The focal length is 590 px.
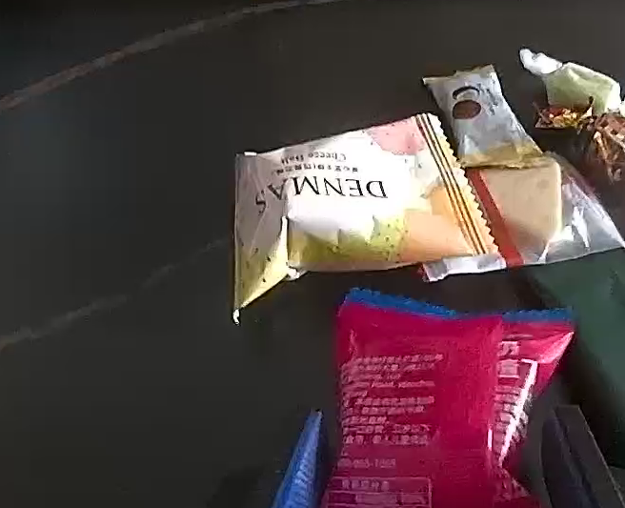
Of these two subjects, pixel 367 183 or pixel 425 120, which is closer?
pixel 367 183

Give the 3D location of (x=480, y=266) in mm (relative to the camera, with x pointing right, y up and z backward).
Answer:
(42, -3, -143)

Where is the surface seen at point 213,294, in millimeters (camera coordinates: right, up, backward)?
(-27, -11, -159)

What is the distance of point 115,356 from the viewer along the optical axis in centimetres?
15.0

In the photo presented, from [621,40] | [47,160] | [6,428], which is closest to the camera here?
[6,428]

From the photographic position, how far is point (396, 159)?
0.155 metres

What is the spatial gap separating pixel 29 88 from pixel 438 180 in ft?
0.570

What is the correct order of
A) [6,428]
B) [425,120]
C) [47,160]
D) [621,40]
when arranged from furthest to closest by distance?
[621,40], [47,160], [425,120], [6,428]

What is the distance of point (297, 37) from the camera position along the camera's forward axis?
220mm

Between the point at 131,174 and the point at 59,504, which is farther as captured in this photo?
the point at 131,174

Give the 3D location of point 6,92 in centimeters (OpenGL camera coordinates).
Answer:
(-13.3, 6.7, -21.8)

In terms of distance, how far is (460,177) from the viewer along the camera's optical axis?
0.516 ft

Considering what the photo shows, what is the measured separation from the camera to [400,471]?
0.106m

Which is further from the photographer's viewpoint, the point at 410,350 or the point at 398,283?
the point at 398,283

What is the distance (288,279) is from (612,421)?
9.2 cm

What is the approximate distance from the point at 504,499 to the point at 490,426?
0.015 metres

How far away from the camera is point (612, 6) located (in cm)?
23.1

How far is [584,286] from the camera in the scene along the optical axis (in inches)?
5.50

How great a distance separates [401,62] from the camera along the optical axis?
0.681 feet

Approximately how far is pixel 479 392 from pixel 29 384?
119mm

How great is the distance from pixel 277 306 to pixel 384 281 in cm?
2.9

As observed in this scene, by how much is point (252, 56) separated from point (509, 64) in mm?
98

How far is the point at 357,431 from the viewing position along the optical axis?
11.3 centimetres
